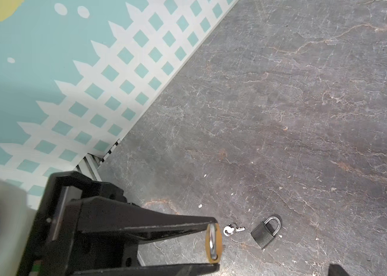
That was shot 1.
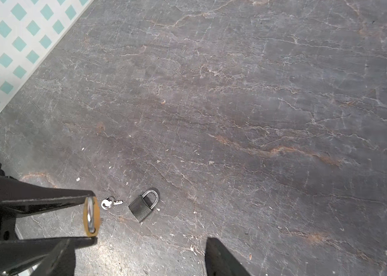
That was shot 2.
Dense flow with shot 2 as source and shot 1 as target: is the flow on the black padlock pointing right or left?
Right.
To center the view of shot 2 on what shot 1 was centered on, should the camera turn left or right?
Left.
